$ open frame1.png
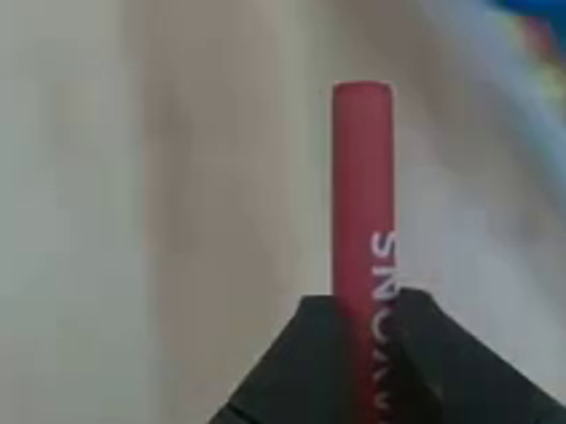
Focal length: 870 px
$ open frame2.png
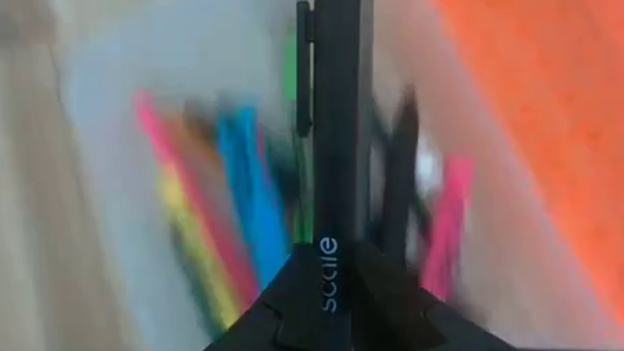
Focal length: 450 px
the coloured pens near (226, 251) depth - 17.2cm.
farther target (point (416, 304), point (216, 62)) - Point (216, 62).
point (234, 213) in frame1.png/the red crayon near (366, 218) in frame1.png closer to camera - The red crayon near (366, 218) in frame1.png.
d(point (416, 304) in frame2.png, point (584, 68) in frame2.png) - 15.6cm.
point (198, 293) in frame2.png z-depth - 17.1cm.
